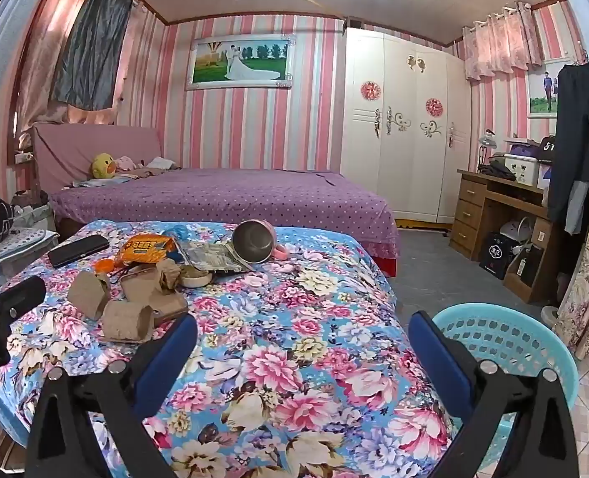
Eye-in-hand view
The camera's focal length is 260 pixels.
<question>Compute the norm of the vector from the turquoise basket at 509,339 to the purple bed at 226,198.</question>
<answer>45.6 inches.</answer>
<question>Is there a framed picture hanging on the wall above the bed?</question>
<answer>Yes, a framed picture hangs on the wall above the bed.</answer>
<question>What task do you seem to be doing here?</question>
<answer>You seem to be clearing up the litter and other items on the cloth-covered table, perhaps putting them into the basket beside it.</answer>
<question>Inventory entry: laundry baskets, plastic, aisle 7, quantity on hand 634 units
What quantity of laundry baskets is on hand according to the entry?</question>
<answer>634 units</answer>
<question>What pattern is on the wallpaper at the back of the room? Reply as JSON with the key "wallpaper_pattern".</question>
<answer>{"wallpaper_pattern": "vertical stripes"}</answer>
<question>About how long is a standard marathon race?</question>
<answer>About 42.2 kilometres</answer>
